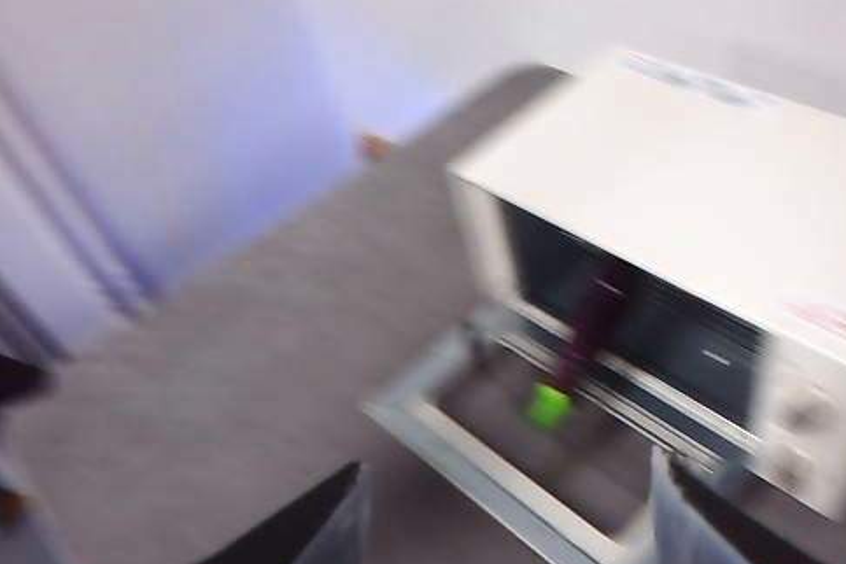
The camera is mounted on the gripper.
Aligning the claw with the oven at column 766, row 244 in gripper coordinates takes 16 cm right and 6 cm down.
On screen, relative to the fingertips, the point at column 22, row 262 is higher.
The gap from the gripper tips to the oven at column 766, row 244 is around 42 cm.
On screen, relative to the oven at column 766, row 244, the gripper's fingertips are lower.
